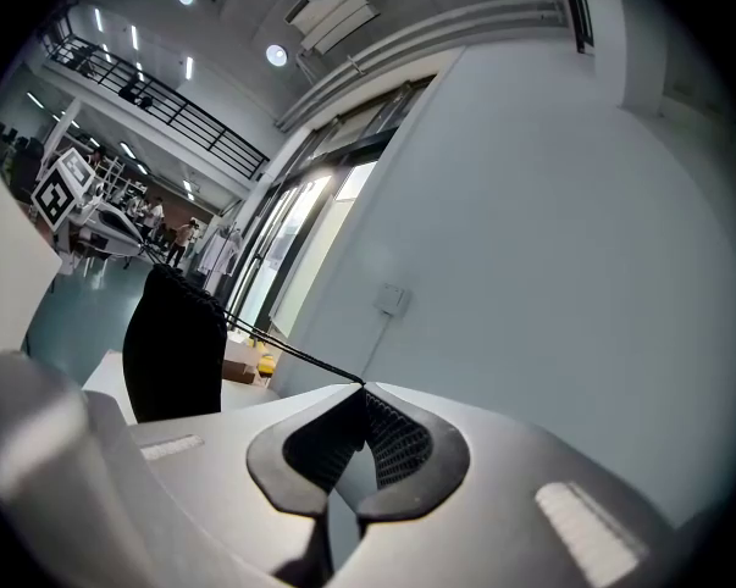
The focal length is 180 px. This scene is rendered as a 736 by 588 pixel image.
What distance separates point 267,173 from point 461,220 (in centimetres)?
498.9

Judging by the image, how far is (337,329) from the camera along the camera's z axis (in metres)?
0.618

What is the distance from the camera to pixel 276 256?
1992mm

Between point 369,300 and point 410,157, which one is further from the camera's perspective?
point 410,157

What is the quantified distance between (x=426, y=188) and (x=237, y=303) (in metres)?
2.721

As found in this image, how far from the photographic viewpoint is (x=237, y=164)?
3.802 metres

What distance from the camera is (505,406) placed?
11.76 inches

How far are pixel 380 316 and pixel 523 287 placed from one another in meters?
0.387

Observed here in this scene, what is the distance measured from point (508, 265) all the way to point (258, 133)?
6571 millimetres

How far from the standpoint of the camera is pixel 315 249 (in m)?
1.572

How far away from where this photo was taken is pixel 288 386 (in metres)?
0.649

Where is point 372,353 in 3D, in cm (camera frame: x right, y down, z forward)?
(1.5, 17.3, 52.0)

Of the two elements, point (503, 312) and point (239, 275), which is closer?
point (503, 312)

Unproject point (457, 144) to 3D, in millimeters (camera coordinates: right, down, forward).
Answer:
(377, -621, 594)

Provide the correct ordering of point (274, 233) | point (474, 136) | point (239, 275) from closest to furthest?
point (474, 136) < point (274, 233) < point (239, 275)

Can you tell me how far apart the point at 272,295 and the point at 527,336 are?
185.8 centimetres

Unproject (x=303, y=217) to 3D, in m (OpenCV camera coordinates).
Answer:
(-0.751, -0.892, 1.969)

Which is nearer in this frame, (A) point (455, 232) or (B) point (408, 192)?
(A) point (455, 232)

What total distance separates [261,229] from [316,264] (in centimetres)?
230.3

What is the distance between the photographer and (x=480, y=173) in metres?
0.502

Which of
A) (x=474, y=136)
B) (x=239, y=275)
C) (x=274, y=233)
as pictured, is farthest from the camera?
(x=239, y=275)

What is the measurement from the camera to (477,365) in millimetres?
364

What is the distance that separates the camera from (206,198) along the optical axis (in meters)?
3.704
